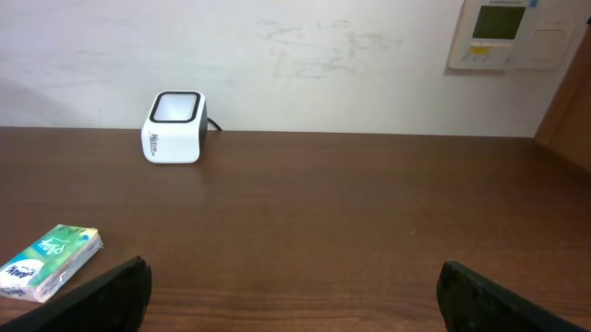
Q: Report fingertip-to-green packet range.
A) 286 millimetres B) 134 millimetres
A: A
